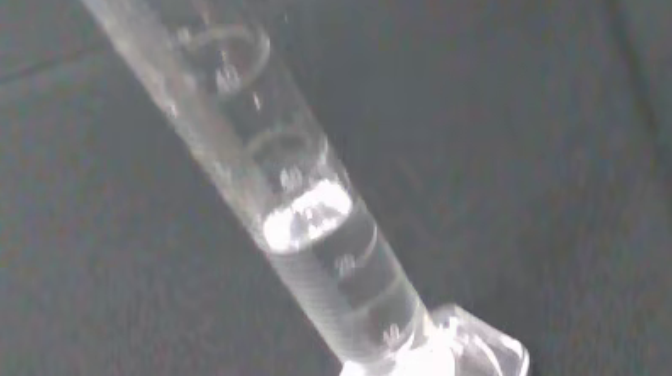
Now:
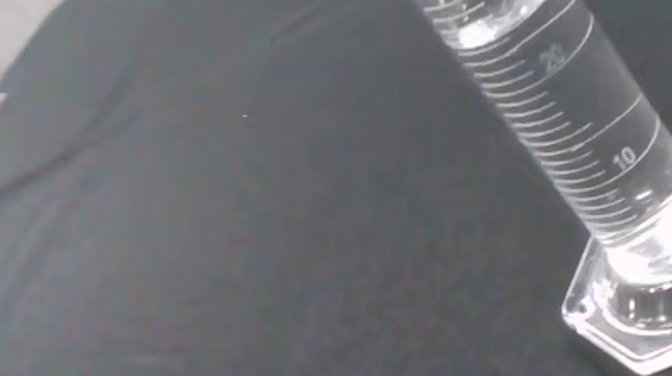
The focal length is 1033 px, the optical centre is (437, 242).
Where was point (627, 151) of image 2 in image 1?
[393, 327]
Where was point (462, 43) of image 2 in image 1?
[268, 242]
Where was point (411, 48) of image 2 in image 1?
[158, 122]
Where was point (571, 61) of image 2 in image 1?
[360, 267]
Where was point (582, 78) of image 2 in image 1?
[366, 274]
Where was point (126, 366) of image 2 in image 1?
out of view
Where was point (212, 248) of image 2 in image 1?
out of view
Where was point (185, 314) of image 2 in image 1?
out of view
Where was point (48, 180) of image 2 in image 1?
out of view
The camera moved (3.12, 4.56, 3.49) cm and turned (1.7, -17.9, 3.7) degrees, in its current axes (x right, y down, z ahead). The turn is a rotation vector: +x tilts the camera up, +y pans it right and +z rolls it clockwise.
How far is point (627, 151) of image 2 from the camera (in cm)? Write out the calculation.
Match in image 1: (393, 327)
Lens distortion: small
With the camera's turn undone = (393, 327) rotated by (-1.7, 17.9, -3.7) degrees = (730, 354)
Disparity in y = 354 − 151 = 203 px
Pixels from centre = 354 − 242 = 112 px
Depth = (focal length × move down − pixels from centre × move ahead) / disparity = (1033 × 4.56 − 112 × 3.49) / 203 = (4710.48 − 390.88) / 203 = 4319.6 / 203 = 21.3 cm
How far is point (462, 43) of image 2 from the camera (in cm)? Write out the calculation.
Match in image 1: (268, 242)
Lens distortion: small
With the camera's turn undone = (268, 242) rotated by (-1.7, 17.9, -3.7) degrees = (595, 273)
Disparity in y = 273 − 43 = 230 px
Pixels from centre = 273 − 242 = 31 px
Depth = (focal length × move down − pixels from centre × move ahead) / disparity = (1033 × 4.56 − 31 × 3.49) / 230 = (4710.48 − 108.19) / 230 = 4602.29 / 230 = 20.0 cm
